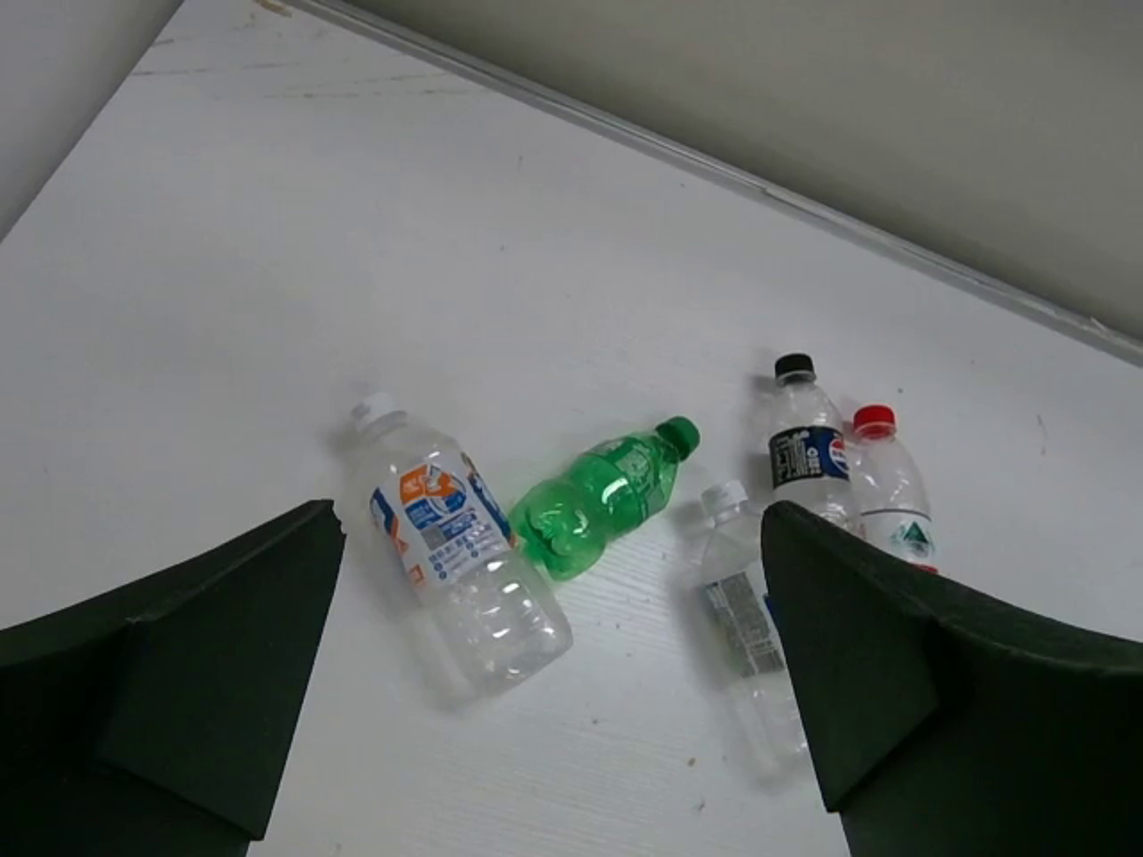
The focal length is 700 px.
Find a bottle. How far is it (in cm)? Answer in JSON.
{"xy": [620, 481], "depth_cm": 45.0}
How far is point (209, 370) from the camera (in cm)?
45.8
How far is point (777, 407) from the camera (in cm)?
53.9
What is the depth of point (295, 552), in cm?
12.8
